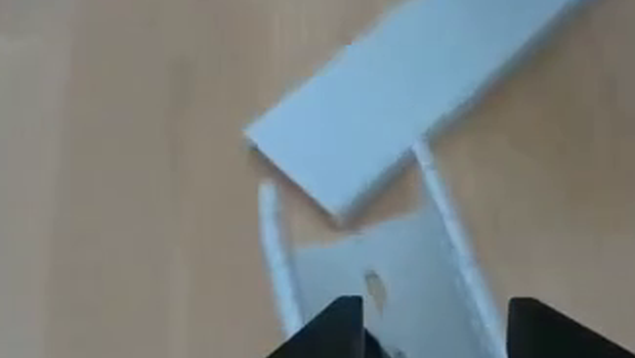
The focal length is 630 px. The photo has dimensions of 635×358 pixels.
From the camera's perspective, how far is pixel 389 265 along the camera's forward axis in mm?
210

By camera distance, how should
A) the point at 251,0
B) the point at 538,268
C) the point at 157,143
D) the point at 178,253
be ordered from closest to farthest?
the point at 538,268, the point at 178,253, the point at 157,143, the point at 251,0

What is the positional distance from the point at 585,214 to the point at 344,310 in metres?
0.141

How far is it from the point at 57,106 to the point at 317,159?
4.45 inches

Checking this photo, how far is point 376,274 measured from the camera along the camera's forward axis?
209 mm

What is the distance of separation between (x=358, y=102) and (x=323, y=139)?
0.068 ft

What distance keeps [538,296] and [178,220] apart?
12.7 cm

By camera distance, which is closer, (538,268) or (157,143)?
(538,268)

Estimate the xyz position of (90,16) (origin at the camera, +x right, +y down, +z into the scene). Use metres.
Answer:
(-0.097, -0.070, 0.289)

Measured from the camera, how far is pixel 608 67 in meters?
0.236

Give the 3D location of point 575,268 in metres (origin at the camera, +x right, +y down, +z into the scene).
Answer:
(0.085, 0.030, 0.200)

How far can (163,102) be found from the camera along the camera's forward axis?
0.260 m

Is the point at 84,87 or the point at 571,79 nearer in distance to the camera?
the point at 571,79

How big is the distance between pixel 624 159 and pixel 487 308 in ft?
0.248

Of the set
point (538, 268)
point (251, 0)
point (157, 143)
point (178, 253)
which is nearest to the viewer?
point (538, 268)

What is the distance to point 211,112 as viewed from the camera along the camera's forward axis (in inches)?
10.01

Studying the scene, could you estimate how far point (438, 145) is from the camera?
230 millimetres

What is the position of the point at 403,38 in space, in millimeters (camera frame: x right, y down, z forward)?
(35, -56, 252)

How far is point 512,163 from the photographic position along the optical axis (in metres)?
0.222

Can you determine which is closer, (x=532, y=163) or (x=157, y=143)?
(x=532, y=163)

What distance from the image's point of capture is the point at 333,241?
21.7 centimetres

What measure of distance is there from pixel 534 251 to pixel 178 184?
0.130 m

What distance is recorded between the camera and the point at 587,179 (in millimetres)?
215
